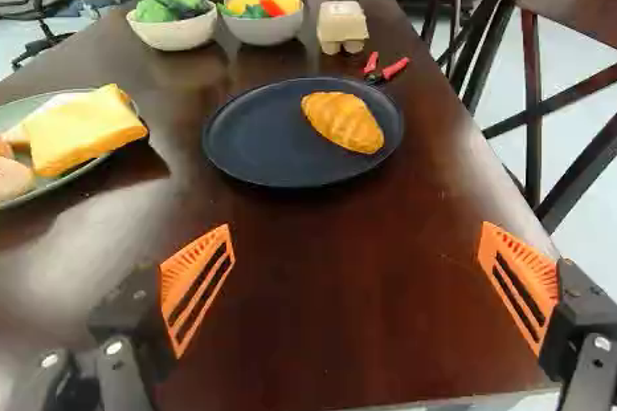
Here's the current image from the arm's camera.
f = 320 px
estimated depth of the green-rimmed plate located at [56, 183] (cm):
31
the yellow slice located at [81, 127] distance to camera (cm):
33
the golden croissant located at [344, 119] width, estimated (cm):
6
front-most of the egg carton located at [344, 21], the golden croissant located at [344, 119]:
golden croissant
